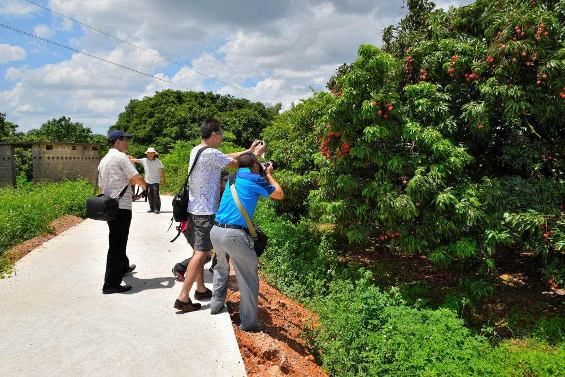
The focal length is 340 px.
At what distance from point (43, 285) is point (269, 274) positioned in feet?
11.1

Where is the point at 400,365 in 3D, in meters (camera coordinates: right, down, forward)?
(1.22, 1.83, 3.48)

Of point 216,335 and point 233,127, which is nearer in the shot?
point 216,335

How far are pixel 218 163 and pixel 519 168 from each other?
4.39 m

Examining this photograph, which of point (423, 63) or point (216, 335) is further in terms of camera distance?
point (423, 63)

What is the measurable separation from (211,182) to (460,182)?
3.57 metres

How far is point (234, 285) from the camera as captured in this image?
443 cm

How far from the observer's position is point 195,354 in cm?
287

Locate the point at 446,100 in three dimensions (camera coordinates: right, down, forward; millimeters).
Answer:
(2491, -1342, 5129)

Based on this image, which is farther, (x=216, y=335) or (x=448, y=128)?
(x=448, y=128)

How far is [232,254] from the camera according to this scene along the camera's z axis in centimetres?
304

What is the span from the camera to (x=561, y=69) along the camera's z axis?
4211mm

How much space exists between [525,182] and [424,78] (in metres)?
2.09

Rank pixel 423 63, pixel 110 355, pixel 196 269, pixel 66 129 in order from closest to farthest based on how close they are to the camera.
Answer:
1. pixel 110 355
2. pixel 196 269
3. pixel 423 63
4. pixel 66 129

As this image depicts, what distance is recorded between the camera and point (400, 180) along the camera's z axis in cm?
539

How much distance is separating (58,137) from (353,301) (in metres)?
30.6

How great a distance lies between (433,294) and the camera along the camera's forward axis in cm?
658

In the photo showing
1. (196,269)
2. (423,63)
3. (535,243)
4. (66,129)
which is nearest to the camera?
(196,269)

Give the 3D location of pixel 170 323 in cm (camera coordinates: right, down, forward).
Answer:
(-111, 134, 336)

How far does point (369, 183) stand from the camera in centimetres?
509

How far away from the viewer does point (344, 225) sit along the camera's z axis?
19.3 feet

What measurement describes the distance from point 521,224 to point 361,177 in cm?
228

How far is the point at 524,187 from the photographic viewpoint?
4.71 m
